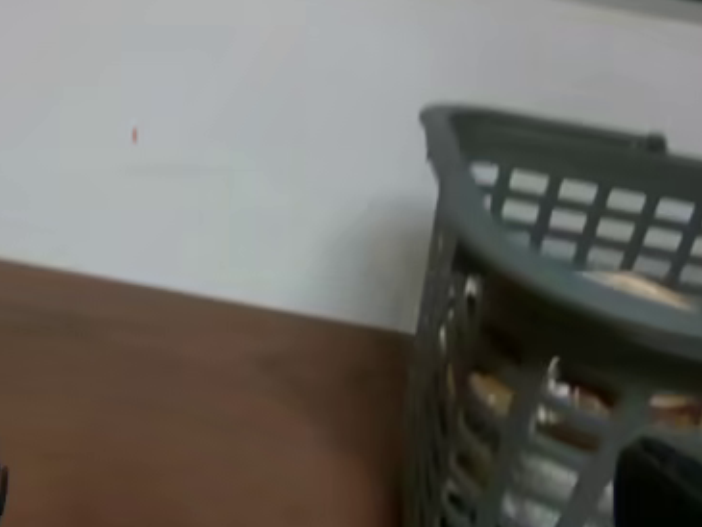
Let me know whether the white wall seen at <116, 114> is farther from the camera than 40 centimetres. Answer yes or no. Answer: Yes.
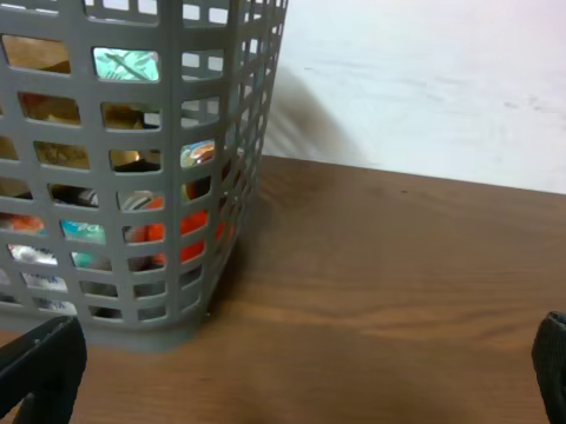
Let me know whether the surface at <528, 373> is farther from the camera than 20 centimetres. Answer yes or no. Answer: Yes.
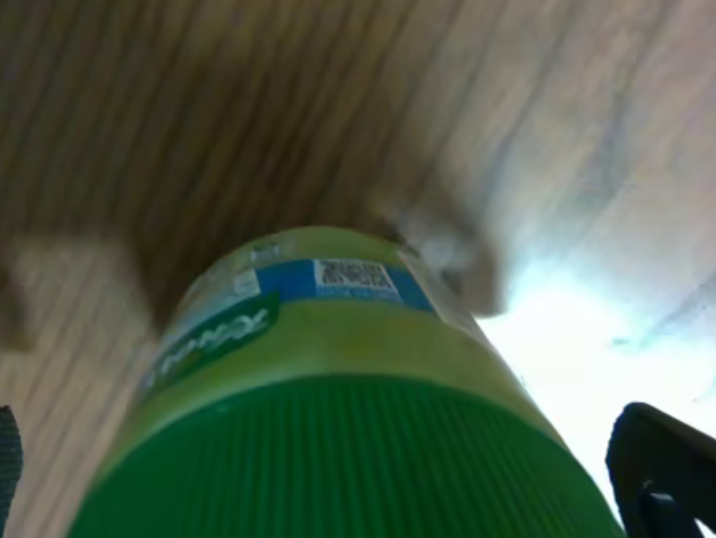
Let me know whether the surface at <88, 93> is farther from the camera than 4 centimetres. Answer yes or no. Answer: Yes.
